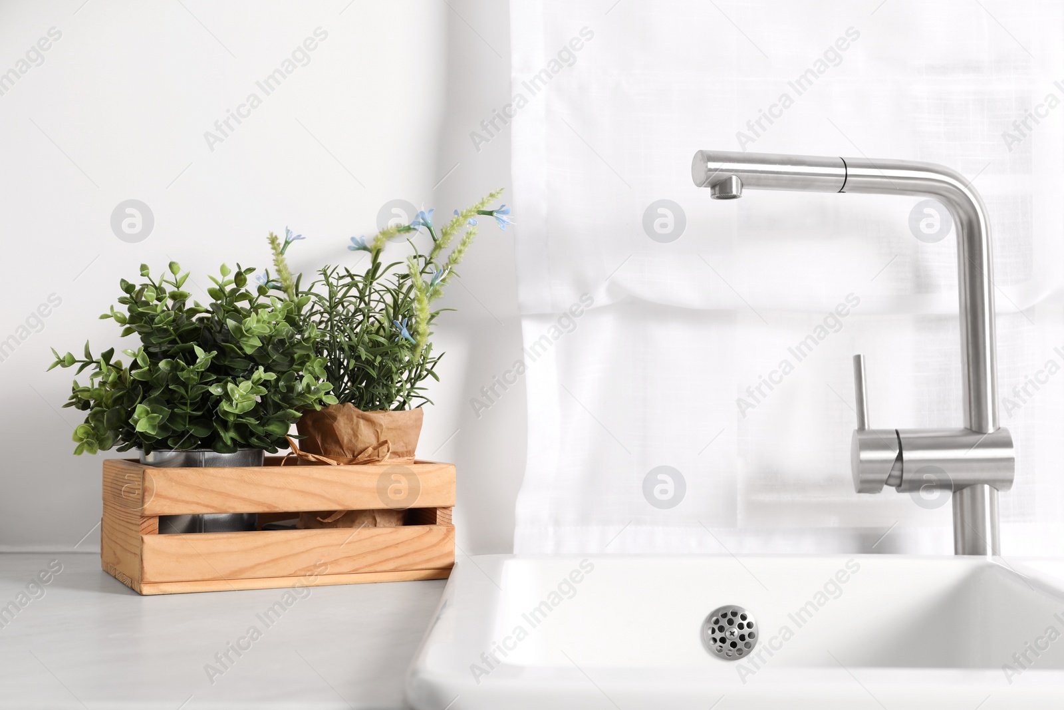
what is distance of the wooden crate to the camera
I need it in centimetres. Answer in a sentence.
Answer:
It's roughly 71.5 cm from the lens.
what is distance of the wooden slat at 290,582 to the camera
I need it in centimetres. Answer in a sentence.
Answer:
It's roughly 71.7 cm from the lens.
what is distance of the spot at 505,455 to the camera
I need it in centimetres. Answer in a sentence.
Answer:
It's roughly 88.9 cm from the lens.
what is distance of the kitchen faucet to the camera
I need it in centimetres. Answer in a sentence.
Answer:
It's roughly 79.5 cm from the lens.
what is distance of the spot at 673,54 to the camera
I need it in centimetres. Answer in a sentence.
Answer:
It's roughly 87.8 cm from the lens.
what is distance of the artificial potted herb at 379,346 to the camera
I need it in centimetres. Answer in a sentence.
Answer:
It's roughly 77.8 cm from the lens.
